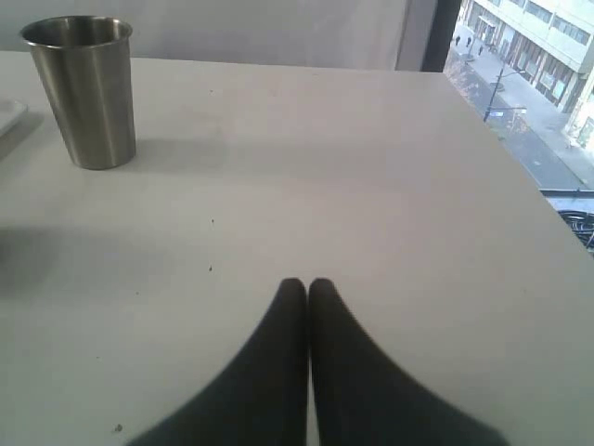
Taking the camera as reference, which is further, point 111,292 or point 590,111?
point 590,111

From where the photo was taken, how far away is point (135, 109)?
1.788 ft

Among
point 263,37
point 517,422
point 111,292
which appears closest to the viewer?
point 517,422

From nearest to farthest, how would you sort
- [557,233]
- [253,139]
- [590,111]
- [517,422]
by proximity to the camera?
[517,422] → [557,233] → [253,139] → [590,111]

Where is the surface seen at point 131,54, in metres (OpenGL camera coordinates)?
(-0.273, 0.239, -0.762)

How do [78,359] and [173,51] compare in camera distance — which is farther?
[173,51]

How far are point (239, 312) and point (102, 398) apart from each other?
3.65 inches

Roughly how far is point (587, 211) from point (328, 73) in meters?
1.45

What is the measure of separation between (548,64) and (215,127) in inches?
69.07

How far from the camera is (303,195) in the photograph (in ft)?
1.40

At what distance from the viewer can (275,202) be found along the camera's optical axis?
413 millimetres

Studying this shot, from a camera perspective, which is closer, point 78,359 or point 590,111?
point 78,359

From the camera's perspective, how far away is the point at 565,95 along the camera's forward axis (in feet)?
5.88

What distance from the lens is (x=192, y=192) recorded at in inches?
16.26

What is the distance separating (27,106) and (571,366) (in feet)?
1.81

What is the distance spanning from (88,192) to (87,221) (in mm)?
42

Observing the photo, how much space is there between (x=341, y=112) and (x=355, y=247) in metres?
0.27

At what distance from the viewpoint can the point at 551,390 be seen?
0.28 meters

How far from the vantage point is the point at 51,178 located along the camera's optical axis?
0.41 meters

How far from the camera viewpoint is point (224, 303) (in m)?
0.31

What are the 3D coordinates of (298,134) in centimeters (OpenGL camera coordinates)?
(0.2, 7.5, -52.8)

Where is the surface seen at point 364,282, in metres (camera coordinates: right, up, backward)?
(0.050, -0.061, -0.338)

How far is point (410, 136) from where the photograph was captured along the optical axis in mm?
548
